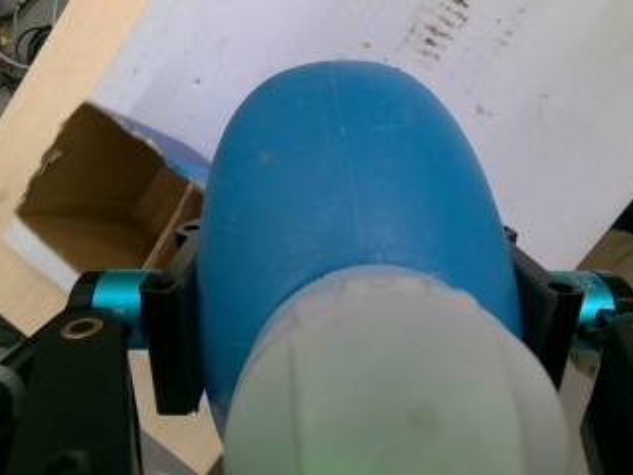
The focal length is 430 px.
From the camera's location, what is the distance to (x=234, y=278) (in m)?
0.089

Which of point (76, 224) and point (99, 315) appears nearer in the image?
point (99, 315)

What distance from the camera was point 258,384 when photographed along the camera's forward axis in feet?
0.203

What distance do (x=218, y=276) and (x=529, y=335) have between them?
7.0cm

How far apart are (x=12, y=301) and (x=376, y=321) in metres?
0.579

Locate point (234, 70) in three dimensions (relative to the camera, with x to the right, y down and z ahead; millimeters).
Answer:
(-84, -170, 434)

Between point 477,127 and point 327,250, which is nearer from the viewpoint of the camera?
point 327,250

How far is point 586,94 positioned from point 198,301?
44.0 centimetres

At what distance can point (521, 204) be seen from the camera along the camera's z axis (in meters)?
0.416

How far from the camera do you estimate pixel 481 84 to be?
412mm

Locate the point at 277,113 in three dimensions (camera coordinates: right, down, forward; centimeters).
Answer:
(-0.9, -2.9, 9.9)

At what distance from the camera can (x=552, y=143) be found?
0.410 m

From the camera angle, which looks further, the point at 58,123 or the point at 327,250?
the point at 58,123

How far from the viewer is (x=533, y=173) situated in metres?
0.413

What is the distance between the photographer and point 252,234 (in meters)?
0.089

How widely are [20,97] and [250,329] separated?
1.779 ft

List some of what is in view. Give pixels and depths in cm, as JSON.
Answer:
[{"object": "bottle", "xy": [357, 187], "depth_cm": 8.9}]

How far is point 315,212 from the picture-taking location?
8.7 centimetres
